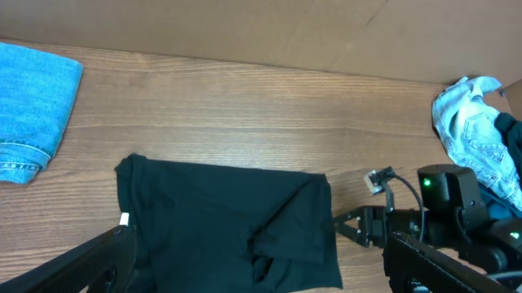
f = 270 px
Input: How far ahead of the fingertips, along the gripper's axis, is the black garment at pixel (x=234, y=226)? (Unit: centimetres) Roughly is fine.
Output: 31 centimetres
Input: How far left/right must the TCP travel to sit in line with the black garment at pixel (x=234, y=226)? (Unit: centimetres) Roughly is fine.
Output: Left: 5 centimetres
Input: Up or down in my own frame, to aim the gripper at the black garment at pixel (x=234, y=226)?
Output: Down
